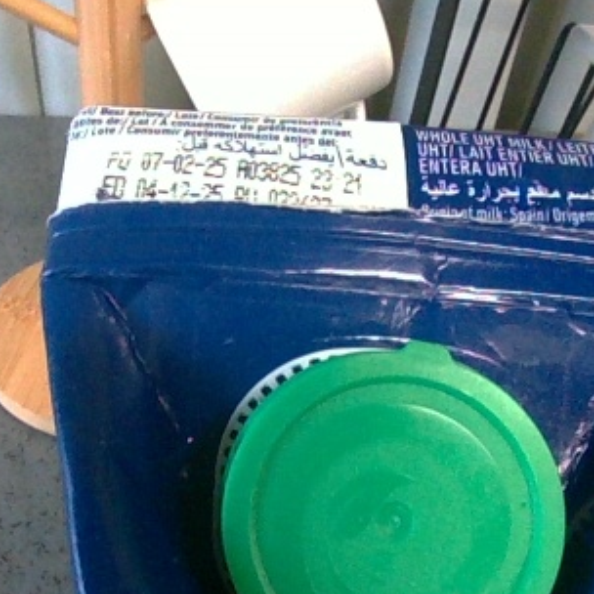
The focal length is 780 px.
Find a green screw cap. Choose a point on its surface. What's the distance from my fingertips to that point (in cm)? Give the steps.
Where the fingertips would meet: pixel (320, 580), depth ≈ 10.2 cm
Green screw cap: pixel (393, 501), depth ≈ 7.1 cm
Ahead = object depth - fingertip depth = 7.1 - 10.2 = -3.1 cm
Right of the fingertips ≈ 0.4 cm
Down from the fingertips ≈ -1.4 cm
Total distance = sqrt(ahead^2 + right^2 + down^2) = sqrt((-3.1)^2 + 0.4^2 + (-1.4)^2) = 3.4 cm
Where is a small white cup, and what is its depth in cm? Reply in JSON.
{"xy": [272, 28], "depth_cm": 24.6}
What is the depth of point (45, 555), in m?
0.28
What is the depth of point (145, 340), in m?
0.08
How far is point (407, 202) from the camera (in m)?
0.09
